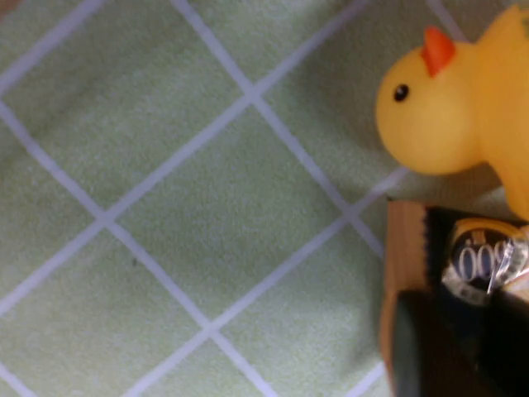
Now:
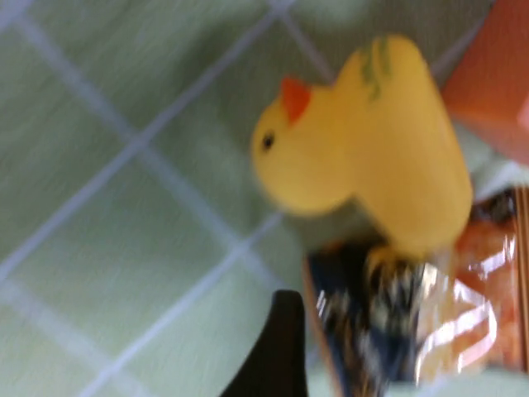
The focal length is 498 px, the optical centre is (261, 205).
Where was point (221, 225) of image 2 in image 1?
[330, 187]
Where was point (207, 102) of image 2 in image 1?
[325, 55]
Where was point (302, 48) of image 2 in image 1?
[430, 3]
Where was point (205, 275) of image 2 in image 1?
[308, 240]
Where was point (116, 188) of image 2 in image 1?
[227, 139]
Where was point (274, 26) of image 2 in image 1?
out of view
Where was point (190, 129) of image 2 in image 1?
[306, 83]
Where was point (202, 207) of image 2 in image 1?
[311, 166]
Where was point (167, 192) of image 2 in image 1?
[277, 147]
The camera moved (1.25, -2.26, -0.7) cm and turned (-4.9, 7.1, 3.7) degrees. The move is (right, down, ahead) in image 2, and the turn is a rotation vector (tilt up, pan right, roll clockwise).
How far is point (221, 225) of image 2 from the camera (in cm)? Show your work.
Same point in image 1: (330, 187)
Lens distortion: small
With the camera's turn undone = (330, 187) rotated by (4.9, -7.1, -3.7) degrees = (265, 142)
Parallax in y = 142 - 225 = -83 px
Pixels from centre = 142 - 205 = -63 px
Depth = (focal length × move down - pixels from centre × move ahead) / parallax = (498 × (-2.26) - (-63) × (-0.7)) / (-83) = (-1125.48 - 44.1) / (-83) = -1169.58 / (-83) = 14.1 cm
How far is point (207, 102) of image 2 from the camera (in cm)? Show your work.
Same point in image 1: (325, 55)
Lens distortion: small
With the camera's turn undone = (325, 55) rotated by (4.9, -7.1, -3.7) degrees = (253, 6)
Parallax in y = 6 - 102 = -96 px
Pixels from centre = 6 - 205 = -199 px
Depth = (focal length × move down - pixels from centre × move ahead) / parallax = (498 × (-2.26) - (-199) × (-0.7)) / (-96) = (-1125.48 - 139.3) / (-96) = -1264.78 / (-96) = 13.2 cm
